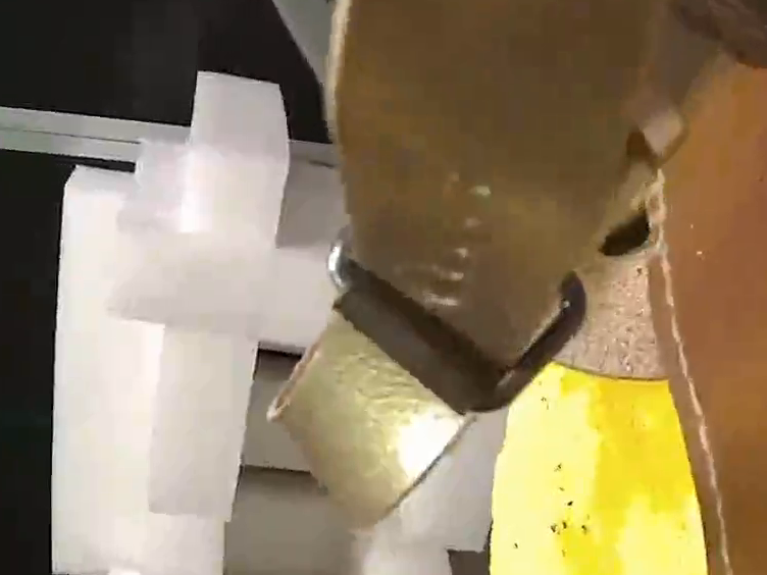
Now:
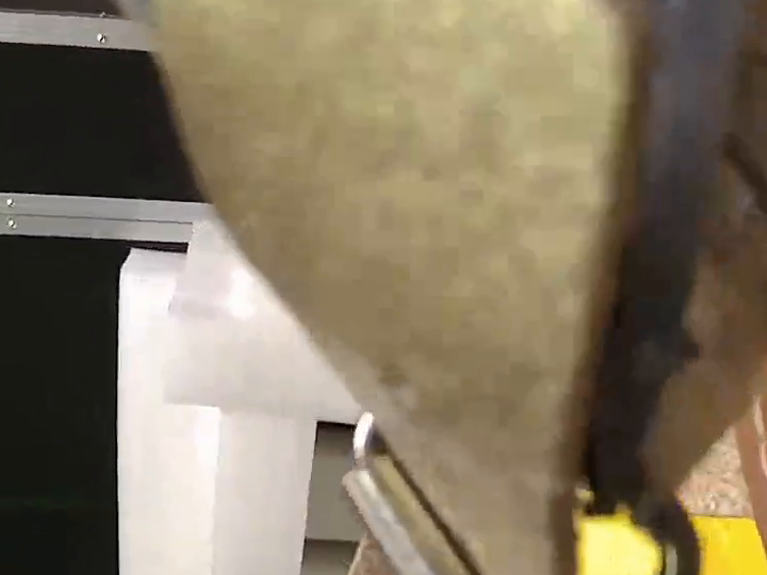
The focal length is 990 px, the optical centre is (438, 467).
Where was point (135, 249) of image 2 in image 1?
[80, 165]
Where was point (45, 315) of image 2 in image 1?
out of view
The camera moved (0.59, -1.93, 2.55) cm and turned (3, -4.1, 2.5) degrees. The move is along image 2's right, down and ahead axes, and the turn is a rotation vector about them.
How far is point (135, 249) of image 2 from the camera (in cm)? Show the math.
In image 1: (80, 165)
Lens distortion: too large to triangulate
Estimated depth: about 106.4 cm
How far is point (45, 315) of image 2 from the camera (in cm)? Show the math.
In image 1: out of view, so can't triangulate
Estimated depth: about 108.8 cm
